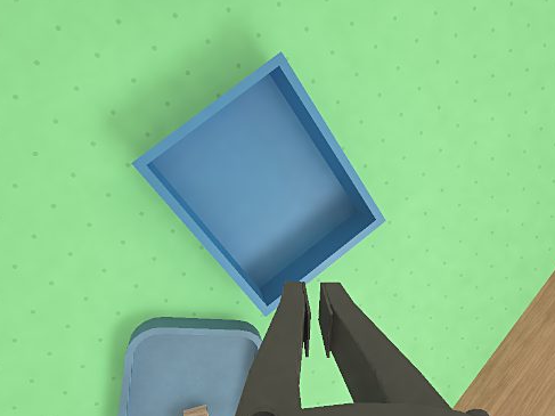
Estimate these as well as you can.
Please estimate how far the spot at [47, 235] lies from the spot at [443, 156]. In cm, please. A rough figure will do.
38
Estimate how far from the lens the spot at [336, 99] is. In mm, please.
331
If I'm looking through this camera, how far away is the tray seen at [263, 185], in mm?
328
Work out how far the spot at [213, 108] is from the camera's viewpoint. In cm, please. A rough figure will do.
27
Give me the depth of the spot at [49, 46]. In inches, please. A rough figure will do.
11
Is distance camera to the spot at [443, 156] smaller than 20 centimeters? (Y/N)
N
